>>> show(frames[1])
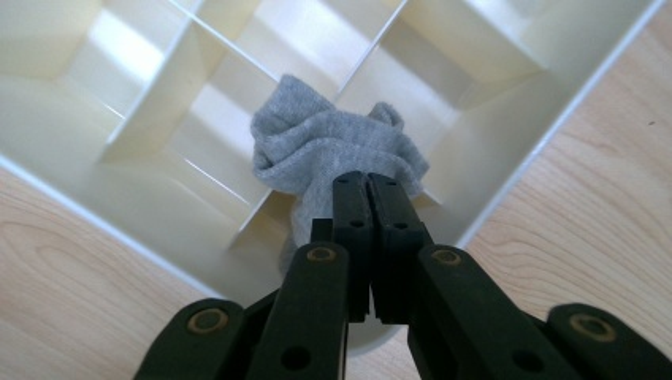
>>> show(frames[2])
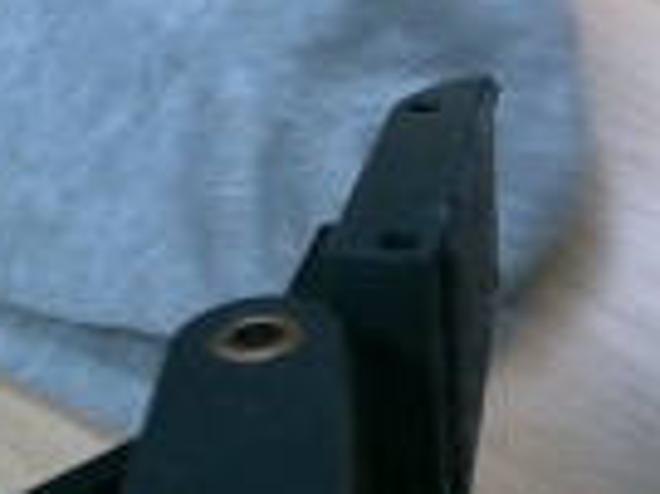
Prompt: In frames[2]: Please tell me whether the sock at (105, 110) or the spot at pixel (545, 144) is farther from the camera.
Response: The sock at (105, 110).

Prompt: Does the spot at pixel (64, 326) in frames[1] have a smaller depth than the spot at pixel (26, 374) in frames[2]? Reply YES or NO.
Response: NO.

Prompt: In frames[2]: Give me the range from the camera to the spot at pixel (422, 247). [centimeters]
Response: 7.4 centimetres.

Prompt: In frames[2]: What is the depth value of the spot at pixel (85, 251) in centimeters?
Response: 16.0 centimetres.

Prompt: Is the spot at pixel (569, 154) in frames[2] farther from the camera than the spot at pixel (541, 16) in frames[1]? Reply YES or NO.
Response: NO.

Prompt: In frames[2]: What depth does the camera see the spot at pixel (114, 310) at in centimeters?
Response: 15.4 centimetres.

